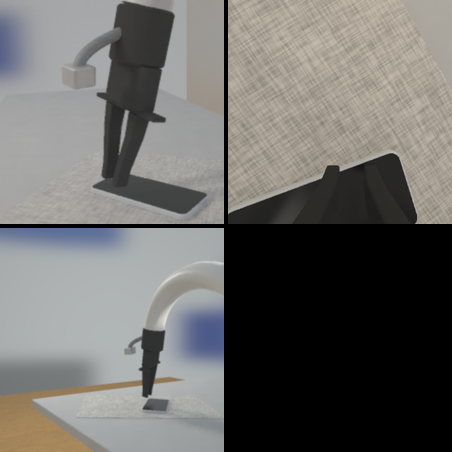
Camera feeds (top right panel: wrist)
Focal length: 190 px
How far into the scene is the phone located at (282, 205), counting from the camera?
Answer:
roughly 6.2 in
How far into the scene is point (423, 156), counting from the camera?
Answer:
roughly 6.8 in
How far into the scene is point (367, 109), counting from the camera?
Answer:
roughly 6.6 in
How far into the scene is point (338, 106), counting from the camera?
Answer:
roughly 6.5 in
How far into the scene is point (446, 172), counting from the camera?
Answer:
roughly 6.9 in
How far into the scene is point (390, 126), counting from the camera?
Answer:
roughly 6.7 in
